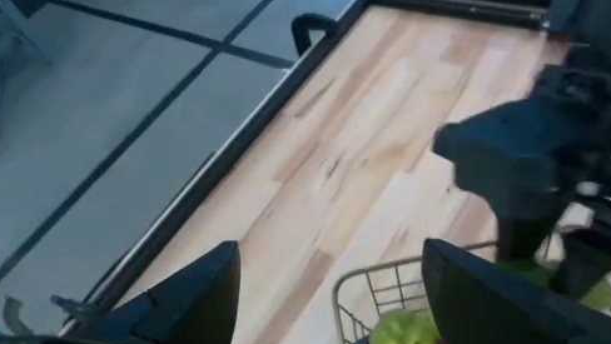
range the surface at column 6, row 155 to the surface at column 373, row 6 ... 7.9 ft
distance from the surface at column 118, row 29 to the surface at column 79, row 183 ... 4.4 ft
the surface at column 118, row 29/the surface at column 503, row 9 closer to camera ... the surface at column 503, row 9
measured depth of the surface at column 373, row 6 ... 2.6 ft
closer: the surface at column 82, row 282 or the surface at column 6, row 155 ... the surface at column 82, row 282
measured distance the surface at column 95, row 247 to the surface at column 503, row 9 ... 5.7 ft
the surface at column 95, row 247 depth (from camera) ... 5.7 ft
